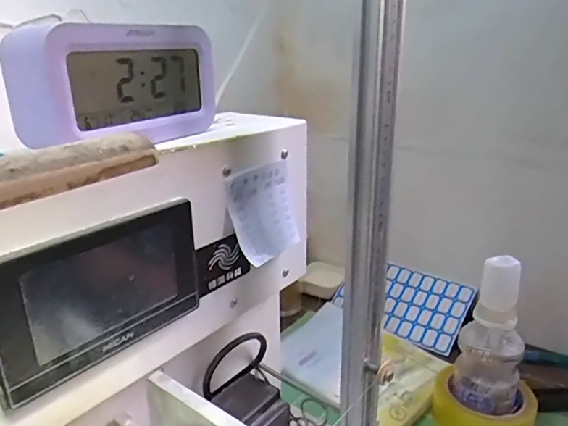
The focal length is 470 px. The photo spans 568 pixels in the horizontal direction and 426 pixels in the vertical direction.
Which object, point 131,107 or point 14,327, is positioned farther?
point 131,107

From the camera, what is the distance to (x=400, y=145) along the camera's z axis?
704 millimetres

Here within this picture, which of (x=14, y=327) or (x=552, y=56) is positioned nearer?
(x=14, y=327)

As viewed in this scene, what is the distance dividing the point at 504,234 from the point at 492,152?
20.3 cm

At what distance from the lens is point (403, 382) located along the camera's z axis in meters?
0.57

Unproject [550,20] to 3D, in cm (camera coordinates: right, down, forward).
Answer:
(18.4, -13.2, 33.0)

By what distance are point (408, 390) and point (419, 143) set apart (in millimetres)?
338

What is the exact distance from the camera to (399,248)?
3.004 ft

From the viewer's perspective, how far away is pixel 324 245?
84.4 centimetres

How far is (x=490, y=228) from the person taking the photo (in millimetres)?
783

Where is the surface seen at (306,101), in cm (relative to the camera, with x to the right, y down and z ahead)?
(3.8, -19.1, 81.4)

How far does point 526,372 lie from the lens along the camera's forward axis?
59.5 cm

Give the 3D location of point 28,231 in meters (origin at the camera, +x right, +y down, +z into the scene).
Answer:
(-0.137, 0.010, 0.250)

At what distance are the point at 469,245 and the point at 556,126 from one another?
1.149 feet

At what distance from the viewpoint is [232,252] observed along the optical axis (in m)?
0.37

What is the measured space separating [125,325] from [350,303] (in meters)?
0.19

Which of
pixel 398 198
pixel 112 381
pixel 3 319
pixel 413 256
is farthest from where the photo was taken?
pixel 413 256

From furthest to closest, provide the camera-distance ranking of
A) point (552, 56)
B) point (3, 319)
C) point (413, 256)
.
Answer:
point (413, 256)
point (552, 56)
point (3, 319)

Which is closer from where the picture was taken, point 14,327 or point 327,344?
point 14,327

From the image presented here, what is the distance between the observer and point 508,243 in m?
0.79

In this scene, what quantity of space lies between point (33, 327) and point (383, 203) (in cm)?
25.3

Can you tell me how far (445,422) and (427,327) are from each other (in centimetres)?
20.6

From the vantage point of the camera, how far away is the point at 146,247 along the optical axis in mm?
303
